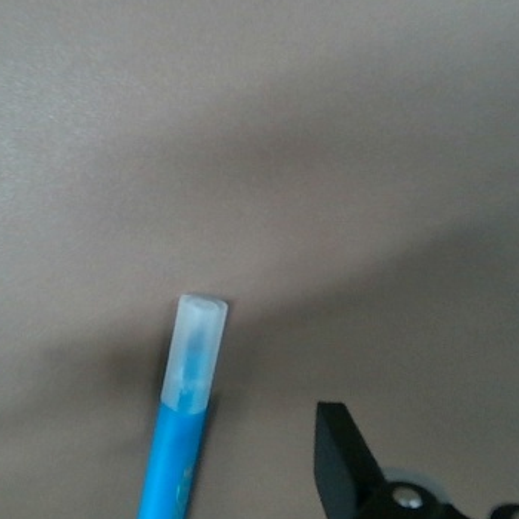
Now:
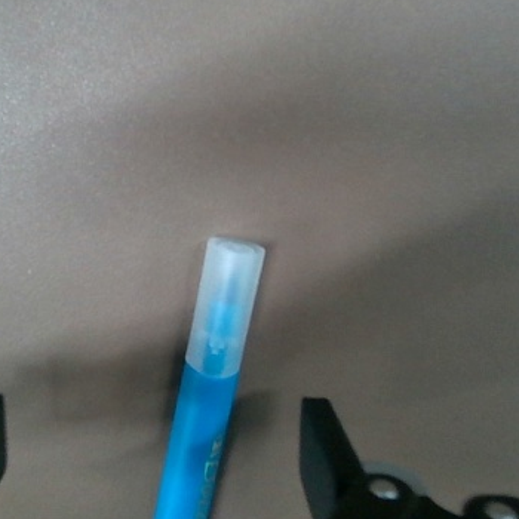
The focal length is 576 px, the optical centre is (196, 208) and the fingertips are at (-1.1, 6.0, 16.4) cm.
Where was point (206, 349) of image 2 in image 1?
[177, 390]
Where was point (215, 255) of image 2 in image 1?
[185, 312]
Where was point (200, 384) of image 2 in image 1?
[173, 418]
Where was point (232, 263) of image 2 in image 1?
[199, 318]
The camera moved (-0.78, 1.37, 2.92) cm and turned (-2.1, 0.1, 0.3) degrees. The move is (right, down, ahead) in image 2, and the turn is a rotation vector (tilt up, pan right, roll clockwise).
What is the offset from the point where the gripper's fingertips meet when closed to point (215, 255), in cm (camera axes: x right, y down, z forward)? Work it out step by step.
Same point in image 1: (185, 312)
Lens distortion: small
Without the rotation = (185, 312) rotated by (2.1, -0.1, -0.3) degrees = (185, 290)
Parallax in y = 290 - 255 = 35 px
Pixels from centre = 290 - 208 = 82 px
Depth = (focal length × move down - pixels from centre × move ahead) / parallax = (576 × 1.37 - 82 × 2.92) / 35 = (789.12 - 239.44) / 35 = 549.68 / 35 = 15.7 cm
Right of the camera = (x - centre x) × depth / focal length = (215 - 196) × 15.7 / 576 = 0.5 cm
Down from the camera = (y - centre y) × depth / focal length = (255 - 208) × 15.7 / 576 = 1.3 cm
From the fingertips = (right, down, depth) - fingertips = (0.5, 1.3, 15.7) - (-1.1, 6.0, 16.4) = (1.6, -4.7, -0.7) cm
Between the fingers? no
